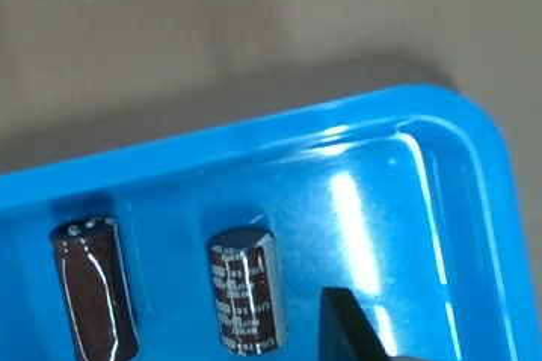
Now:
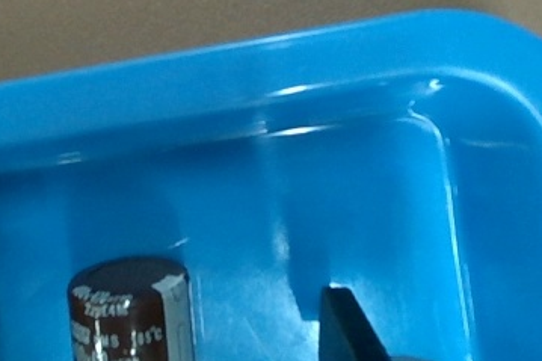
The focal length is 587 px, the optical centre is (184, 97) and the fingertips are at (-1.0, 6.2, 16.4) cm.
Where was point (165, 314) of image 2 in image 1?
[265, 258]
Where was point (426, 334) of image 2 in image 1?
[415, 263]
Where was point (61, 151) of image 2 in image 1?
[194, 172]
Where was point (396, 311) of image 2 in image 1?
[396, 251]
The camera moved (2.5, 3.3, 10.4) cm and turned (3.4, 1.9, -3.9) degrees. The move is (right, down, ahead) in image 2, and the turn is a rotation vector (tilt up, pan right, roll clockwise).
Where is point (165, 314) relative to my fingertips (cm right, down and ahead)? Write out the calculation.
Same point in image 1: (265, 258)
Lens distortion: small
With the camera's turn undone = (265, 258) rotated by (-3.4, -1.9, 3.9) degrees = (234, 300)
Disparity in x = 234 - 165 = 69 px
Pixels from centre = 234 - 184 = 50 px
Depth = (focal length * move right - pixels from centre * move ahead) / disparity = (587 * 2.5 - 50 * 10.4) / 69 = (1467.5 - 520) / 69 = 947.5 / 69 = 13.7 cm
Right of the camera = (x - centre x) * depth / focal length = (165 - 184) * 13.7 / 587 = -0.4 cm
Down from the camera = (y - centre y) * depth / focal length = (314 - 97) * 13.7 / 587 = 5.1 cm
Offset = (right, down, depth) - fingertips = (-0.4, 5.1, 13.7) - (-1.0, 6.2, 16.4) = (0.6, -1.1, -2.7) cm
Would the fingertips close on that exact spot? maybe
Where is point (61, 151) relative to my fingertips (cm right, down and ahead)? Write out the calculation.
Same point in image 1: (194, 172)
Lens distortion: small
With the camera's turn undone = (194, 172) rotated by (-3.4, -1.9, 3.9) degrees = (168, 208)
Disparity in x = 168 - 61 = 107 px
Pixels from centre = 168 - 184 = -16 px
Depth = (focal length * move right - pixels from centre * move ahead) / disparity = (587 * 2.5 - (-16) * 10.4) / 107 = (1467.5 - (-166.4)) / 107 = 1633.9 / 107 = 15.3 cm
Right of the camera = (x - centre x) * depth / focal length = (61 - 184) * 15.3 / 587 = -3.2 cm
Down from the camera = (y - centre y) * depth / focal length = (151 - 97) * 15.3 / 587 = 1.4 cm
Offset = (right, down, depth) - fingertips = (-3.2, 1.4, 15.3) - (-1.0, 6.2, 16.4) = (-2.2, -4.8, -1.1) cm
Would the fingertips close on that exact spot? no
